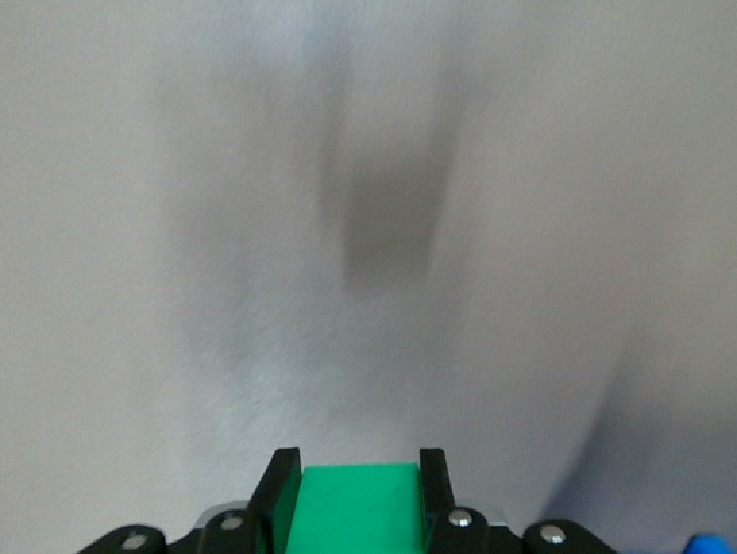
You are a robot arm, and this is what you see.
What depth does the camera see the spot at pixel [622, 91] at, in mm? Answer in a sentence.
The range from the camera to the spot at pixel [622, 91] is 208 millimetres.
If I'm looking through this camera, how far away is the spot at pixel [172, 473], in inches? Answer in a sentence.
The camera is separated from the spot at pixel [172, 473] by 10.3 inches.
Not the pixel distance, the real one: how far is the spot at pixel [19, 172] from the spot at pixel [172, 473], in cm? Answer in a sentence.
A string stretched from the spot at pixel [19, 172] to the spot at pixel [172, 473] would measure 15.4 centimetres.
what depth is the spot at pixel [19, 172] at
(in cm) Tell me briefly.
The spot at pixel [19, 172] sits 20.1 centimetres from the camera.
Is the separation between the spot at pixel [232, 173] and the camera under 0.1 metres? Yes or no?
no
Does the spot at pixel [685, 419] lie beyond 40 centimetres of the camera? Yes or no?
no
